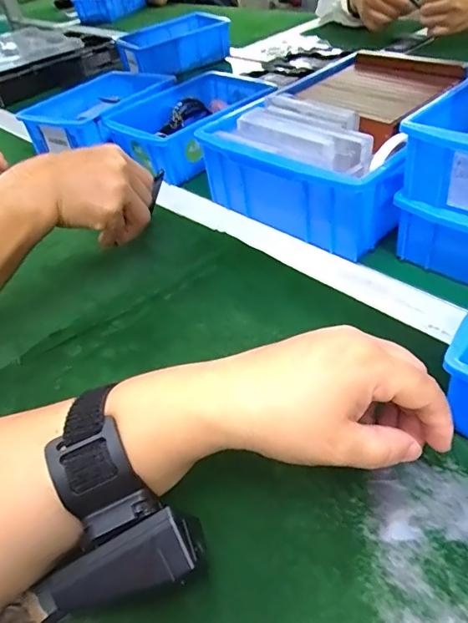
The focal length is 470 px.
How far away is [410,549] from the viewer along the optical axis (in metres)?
0.243

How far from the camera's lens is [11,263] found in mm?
364

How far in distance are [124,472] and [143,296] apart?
0.218 m

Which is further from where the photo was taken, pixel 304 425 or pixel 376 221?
pixel 376 221

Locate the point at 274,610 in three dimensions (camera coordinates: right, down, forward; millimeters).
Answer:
(20, 146, 229)

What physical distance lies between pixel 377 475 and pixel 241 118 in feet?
1.218

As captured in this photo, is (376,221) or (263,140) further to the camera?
(263,140)

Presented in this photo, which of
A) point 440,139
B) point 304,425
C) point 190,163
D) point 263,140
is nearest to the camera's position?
point 304,425

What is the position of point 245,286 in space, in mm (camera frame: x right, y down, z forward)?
(10, -21, 408)

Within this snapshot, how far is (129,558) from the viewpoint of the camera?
0.213 meters

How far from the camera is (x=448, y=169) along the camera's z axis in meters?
0.336

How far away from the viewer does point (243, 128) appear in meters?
0.482

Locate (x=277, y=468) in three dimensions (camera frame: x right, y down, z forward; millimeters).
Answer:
(26, 93, 278)

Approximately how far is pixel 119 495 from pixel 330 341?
0.126 m

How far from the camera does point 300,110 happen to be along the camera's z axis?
0.486 m

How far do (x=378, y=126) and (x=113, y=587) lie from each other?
46.0 centimetres

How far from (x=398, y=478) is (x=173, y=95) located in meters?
0.593

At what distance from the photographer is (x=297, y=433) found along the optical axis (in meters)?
0.214

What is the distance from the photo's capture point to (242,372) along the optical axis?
23.0 cm

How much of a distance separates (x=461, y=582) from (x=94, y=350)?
0.287 metres

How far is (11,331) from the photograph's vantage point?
0.403m

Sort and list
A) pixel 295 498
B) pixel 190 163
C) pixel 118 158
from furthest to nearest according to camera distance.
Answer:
1. pixel 190 163
2. pixel 118 158
3. pixel 295 498

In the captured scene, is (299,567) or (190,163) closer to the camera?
(299,567)
